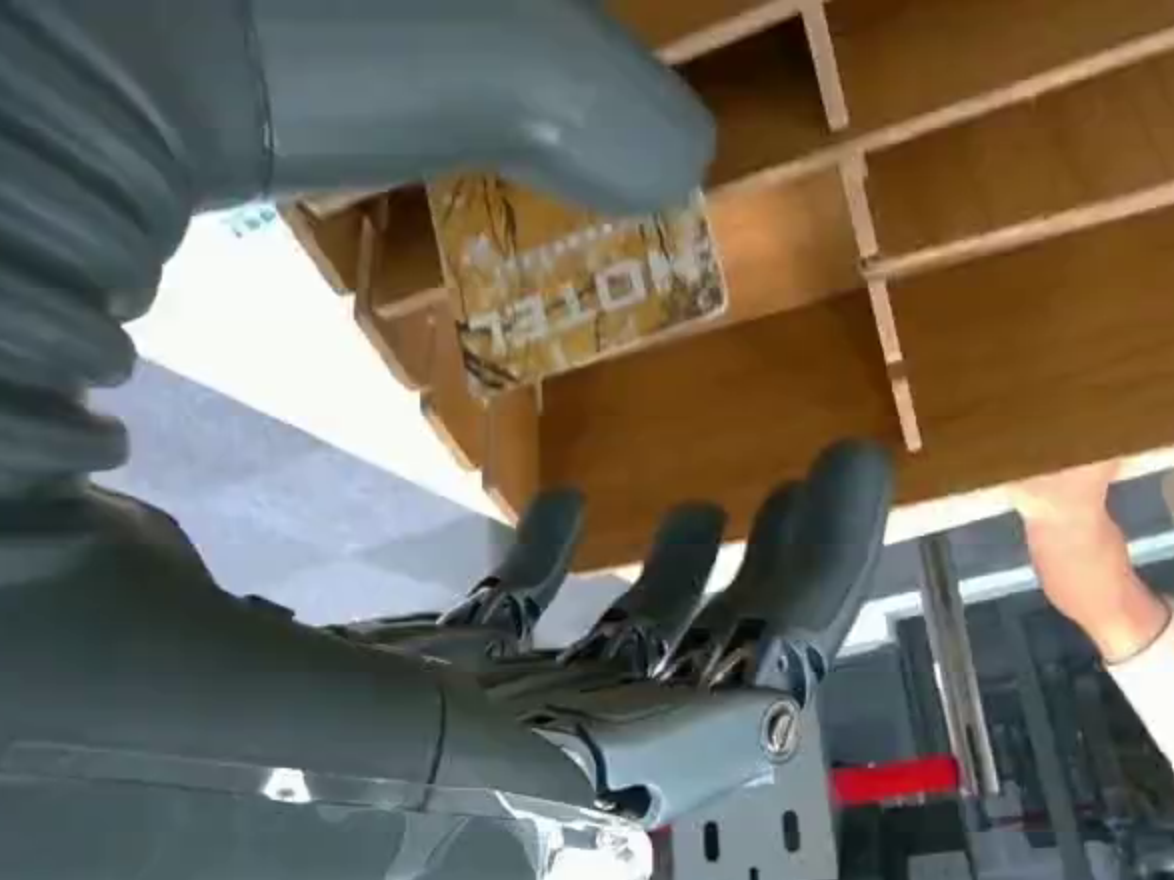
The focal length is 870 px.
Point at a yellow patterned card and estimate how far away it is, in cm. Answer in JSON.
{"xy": [581, 285], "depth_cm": 16.8}
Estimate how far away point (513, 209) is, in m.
0.169
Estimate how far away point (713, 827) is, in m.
1.046
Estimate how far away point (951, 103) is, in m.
0.150
